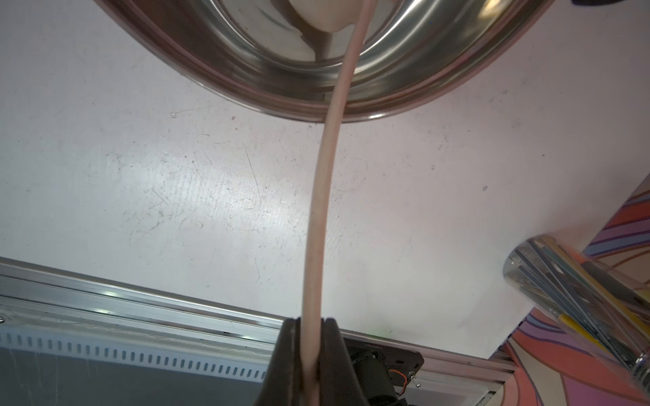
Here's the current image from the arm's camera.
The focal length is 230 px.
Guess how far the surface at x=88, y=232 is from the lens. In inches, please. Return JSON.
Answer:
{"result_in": 9.8}
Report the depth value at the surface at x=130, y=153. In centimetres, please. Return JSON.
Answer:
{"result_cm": 22.5}
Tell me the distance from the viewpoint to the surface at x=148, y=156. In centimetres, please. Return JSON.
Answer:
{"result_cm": 22.7}
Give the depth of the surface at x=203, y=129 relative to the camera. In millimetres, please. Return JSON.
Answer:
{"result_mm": 223}
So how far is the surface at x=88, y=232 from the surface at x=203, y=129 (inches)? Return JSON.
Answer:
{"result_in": 6.8}
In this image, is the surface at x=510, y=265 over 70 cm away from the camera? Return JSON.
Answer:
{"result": false}
